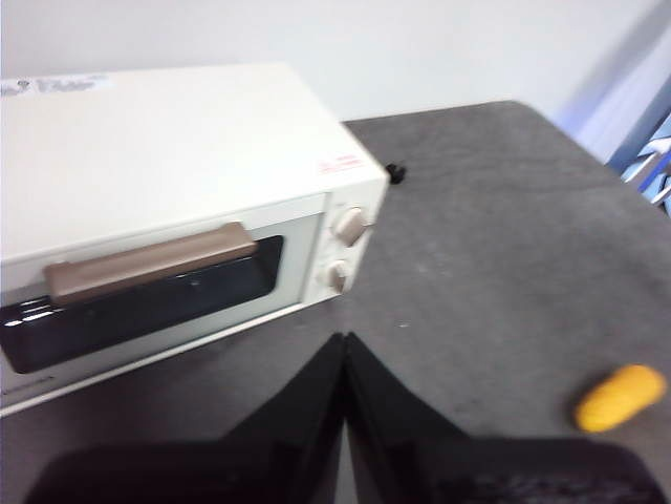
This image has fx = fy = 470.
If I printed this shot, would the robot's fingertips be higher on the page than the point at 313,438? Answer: Yes.
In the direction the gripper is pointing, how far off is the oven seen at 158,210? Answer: 22.0 centimetres.
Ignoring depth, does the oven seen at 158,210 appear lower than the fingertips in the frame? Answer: No.
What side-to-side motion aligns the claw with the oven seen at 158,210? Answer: Left by 13.1 centimetres.
